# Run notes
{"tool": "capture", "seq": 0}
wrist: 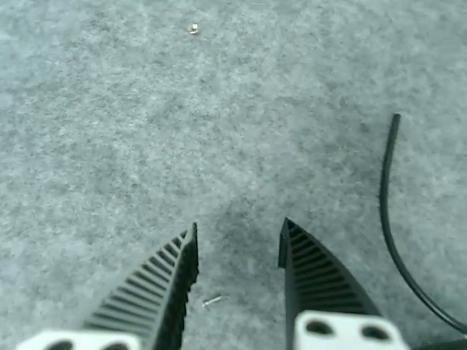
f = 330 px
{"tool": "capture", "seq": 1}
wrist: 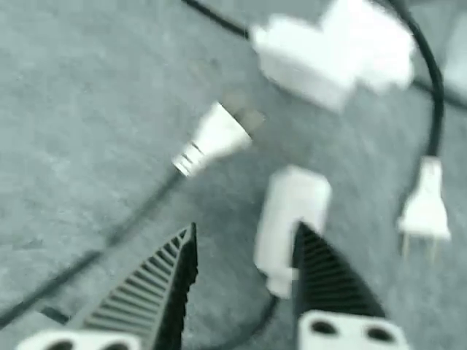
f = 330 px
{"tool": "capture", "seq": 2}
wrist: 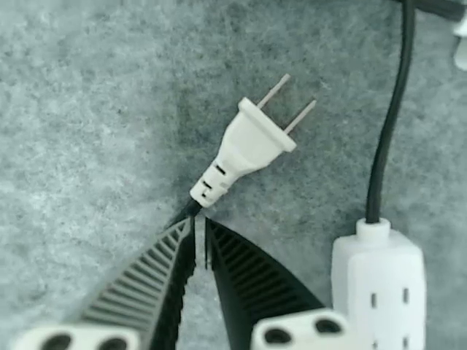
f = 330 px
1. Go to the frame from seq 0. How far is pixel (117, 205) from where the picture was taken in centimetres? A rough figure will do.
16
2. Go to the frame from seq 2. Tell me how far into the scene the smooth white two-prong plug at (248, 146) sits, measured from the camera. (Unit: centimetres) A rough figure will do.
11
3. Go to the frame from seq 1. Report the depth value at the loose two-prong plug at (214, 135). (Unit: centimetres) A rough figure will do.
17
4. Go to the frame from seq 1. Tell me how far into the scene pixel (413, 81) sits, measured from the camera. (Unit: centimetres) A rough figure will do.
20
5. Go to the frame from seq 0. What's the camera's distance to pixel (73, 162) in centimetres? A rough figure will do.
16
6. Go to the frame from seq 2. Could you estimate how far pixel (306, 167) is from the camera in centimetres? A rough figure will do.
13
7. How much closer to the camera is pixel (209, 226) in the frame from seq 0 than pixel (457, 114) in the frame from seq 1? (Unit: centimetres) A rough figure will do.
4
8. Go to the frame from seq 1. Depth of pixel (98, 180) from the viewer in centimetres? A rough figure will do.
17
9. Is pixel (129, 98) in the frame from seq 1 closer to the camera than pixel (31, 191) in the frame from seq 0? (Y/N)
N
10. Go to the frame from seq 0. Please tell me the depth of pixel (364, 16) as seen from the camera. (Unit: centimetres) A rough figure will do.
18
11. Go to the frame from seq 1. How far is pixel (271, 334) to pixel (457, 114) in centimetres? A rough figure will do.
17
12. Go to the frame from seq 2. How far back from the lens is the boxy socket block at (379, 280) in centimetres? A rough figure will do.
12
